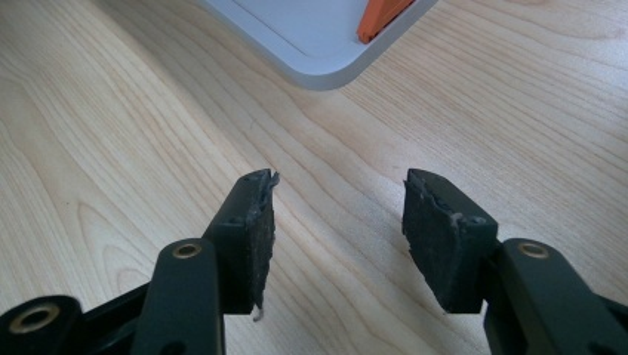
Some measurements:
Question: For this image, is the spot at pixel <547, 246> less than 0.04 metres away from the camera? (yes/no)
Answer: no

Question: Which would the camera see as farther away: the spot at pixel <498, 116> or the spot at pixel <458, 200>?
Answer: spot at pixel <498, 116>

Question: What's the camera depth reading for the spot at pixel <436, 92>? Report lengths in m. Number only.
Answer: 0.143

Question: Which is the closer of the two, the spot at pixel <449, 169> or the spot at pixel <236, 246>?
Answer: spot at pixel <236, 246>

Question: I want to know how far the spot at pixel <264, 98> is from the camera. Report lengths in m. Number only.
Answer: 0.161

